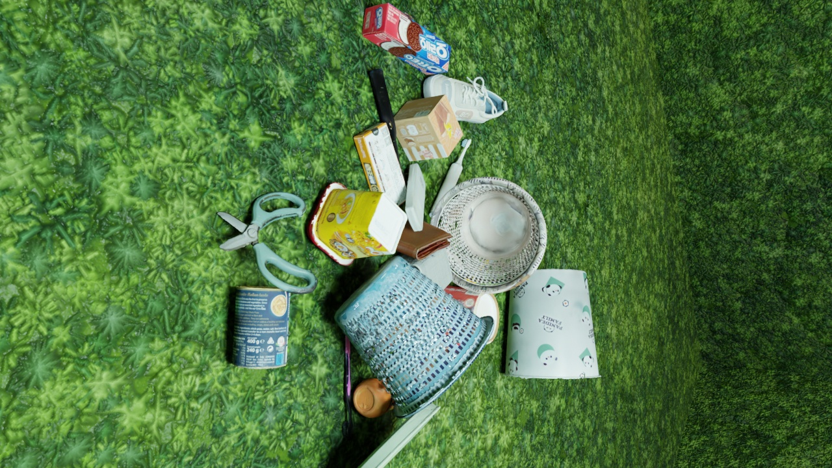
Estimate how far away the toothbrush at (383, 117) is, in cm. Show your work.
Edge pixels: (374, 68), (397, 160)
Real size parallel to the image plane ≈ 17.5 cm
Apparent size = √((397 − 374)² + (160 − 68)²) = 95 px
Focal length ≈ 600 px
Distance = focal length × real size ÷ apparent size = 600 × 17.5 ÷ 95 = 110.5 cm
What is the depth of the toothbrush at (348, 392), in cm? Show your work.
Edge pixels: (348, 337), (347, 436)
Real size parallel to the image plane ≈ 16.9 cm
Apparent size = √((348 − 347)² + (436 − 337)²) = 99 px
Distance = focal length × real size ÷ apparent size = 600 × 16.9 ÷ 99 = 102.4 cm
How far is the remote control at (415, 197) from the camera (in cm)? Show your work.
Edge pixels: (417, 163), (413, 230)
Real size parallel to the image plane ≈ 12.7 cm
Apparent size = √((417 − 413)² + (230 − 163)²) = 67 px
Distance = focal length × real size ÷ apparent size = 600 × 12.7 ÷ 67 = 113.7 cm
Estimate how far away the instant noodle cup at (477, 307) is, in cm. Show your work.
Edge pixels: (448, 285), (493, 341)
Real size parallel to the image plane ≈ 14.6 cm
Apparent size = √((493 − 448)² + (341 − 285)²) = 72 px
Distance = focal length × real size ÷ apparent size = 600 × 14.6 ÷ 72 = 121.7 cm
